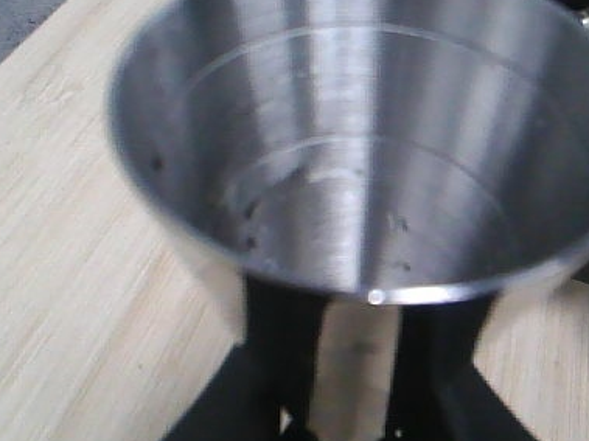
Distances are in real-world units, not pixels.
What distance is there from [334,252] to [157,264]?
117mm

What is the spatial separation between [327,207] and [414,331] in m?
0.056

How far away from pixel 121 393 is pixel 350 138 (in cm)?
12.0

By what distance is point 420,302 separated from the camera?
6.2cm

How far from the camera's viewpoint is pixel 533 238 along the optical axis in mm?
100

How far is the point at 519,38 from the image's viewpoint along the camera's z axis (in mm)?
95

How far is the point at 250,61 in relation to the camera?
0.331ft

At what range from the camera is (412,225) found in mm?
122

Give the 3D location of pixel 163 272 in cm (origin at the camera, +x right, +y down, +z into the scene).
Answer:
(-3.8, 1.5, 23.2)

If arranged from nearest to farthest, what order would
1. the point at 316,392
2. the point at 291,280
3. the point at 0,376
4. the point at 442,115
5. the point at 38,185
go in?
1. the point at 291,280
2. the point at 316,392
3. the point at 442,115
4. the point at 0,376
5. the point at 38,185

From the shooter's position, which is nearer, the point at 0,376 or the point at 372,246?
the point at 372,246

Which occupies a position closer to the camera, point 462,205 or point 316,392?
point 316,392

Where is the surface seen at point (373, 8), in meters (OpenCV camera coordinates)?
(0.011, -0.028, 0.101)

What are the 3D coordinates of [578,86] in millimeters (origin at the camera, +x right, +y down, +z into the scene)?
(34, -16, 89)

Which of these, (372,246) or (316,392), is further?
(372,246)

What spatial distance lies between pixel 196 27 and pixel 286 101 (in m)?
0.020

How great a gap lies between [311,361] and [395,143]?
0.154 ft

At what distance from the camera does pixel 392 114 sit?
4.36 inches

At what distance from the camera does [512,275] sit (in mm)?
63

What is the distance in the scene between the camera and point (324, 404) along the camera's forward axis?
8.7cm

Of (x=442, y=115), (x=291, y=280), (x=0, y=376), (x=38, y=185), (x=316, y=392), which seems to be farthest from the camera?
(x=38, y=185)

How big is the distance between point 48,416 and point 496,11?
6.16 inches

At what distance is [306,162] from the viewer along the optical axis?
0.116 m
